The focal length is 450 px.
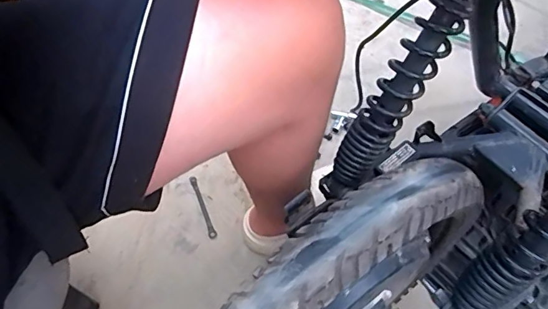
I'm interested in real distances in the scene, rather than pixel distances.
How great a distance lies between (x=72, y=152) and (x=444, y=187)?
0.318 meters

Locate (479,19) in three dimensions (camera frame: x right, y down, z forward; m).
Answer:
(0.228, -0.150, 0.501)

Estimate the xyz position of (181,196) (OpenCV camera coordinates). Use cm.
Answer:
(-18.0, 8.2, 87.7)

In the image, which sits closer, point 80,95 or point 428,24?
point 80,95

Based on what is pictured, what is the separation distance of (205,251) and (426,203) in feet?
1.717

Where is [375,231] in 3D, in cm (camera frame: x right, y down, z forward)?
(8.2, 6.2, 36.4)

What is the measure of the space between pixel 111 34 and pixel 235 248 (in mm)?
542

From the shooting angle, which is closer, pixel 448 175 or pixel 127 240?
pixel 448 175

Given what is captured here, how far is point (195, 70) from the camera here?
358 mm

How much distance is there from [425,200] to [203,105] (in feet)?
0.672

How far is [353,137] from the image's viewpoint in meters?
0.503

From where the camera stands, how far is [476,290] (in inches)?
16.95

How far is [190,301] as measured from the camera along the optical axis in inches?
30.19

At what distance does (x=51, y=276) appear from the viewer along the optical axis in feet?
1.525

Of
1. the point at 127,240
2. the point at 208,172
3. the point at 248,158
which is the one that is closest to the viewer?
the point at 248,158

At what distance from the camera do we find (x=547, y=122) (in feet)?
1.918

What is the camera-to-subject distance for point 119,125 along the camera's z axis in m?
0.361

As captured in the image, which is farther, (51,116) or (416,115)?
(416,115)

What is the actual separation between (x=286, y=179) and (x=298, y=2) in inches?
9.94

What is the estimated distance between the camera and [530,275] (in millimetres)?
394

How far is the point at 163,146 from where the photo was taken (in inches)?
15.22

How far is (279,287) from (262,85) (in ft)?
0.546

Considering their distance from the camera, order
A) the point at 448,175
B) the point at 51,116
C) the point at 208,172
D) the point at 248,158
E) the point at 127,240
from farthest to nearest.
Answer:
the point at 208,172 > the point at 127,240 > the point at 248,158 > the point at 448,175 > the point at 51,116
